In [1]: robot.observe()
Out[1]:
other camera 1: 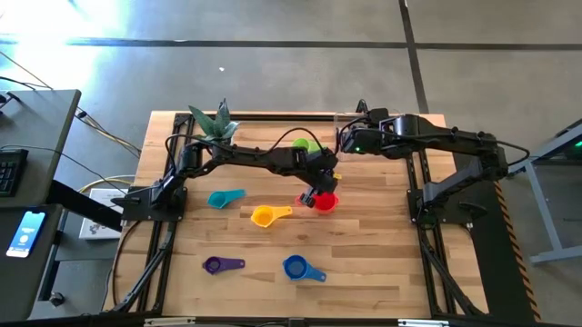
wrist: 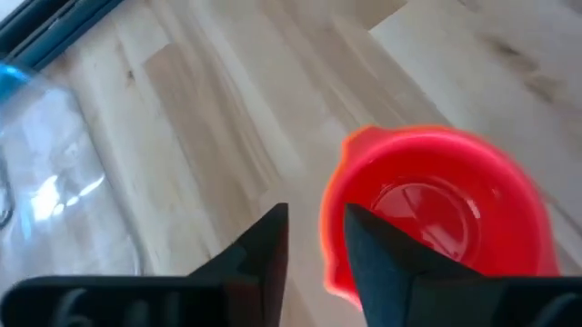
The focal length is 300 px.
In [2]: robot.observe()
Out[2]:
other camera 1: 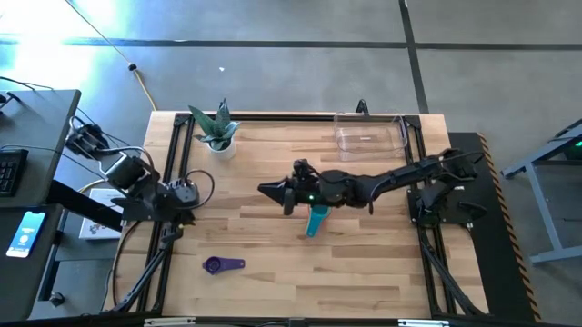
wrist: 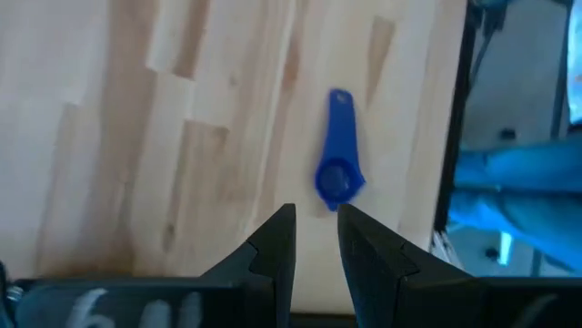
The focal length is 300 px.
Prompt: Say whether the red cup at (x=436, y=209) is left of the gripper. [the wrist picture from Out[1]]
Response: Nope

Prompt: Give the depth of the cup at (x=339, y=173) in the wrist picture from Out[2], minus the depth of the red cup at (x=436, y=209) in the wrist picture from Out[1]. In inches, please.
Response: 6.7 in

